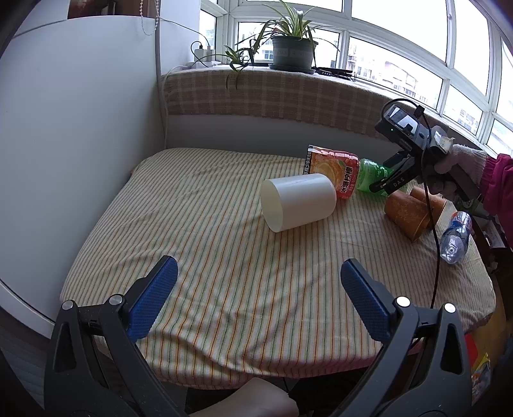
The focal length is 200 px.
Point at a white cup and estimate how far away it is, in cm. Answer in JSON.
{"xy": [297, 201], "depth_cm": 24.6}
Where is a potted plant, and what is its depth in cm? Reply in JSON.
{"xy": [292, 48], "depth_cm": 43.9}
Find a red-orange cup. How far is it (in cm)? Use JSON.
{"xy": [406, 215], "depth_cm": 26.4}
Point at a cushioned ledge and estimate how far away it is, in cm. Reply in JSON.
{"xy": [273, 96], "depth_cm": 46.4}
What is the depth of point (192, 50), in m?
0.532
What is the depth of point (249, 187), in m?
0.359
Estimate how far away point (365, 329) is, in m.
0.172
